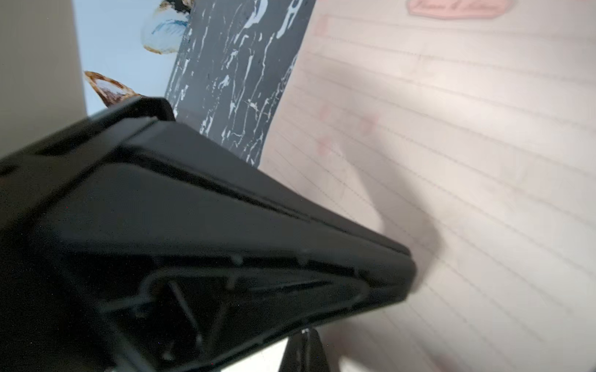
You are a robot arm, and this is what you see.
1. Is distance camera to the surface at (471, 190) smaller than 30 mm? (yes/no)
no
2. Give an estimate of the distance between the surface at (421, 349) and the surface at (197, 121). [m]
That's roughly 0.251 m.
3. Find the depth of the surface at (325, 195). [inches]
It's about 4.1 in away.
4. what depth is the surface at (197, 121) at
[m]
Maybe 0.252 m.
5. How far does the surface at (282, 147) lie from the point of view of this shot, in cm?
Somewhere near 13.6 cm.
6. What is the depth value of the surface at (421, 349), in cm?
Approximately 6.8 cm.
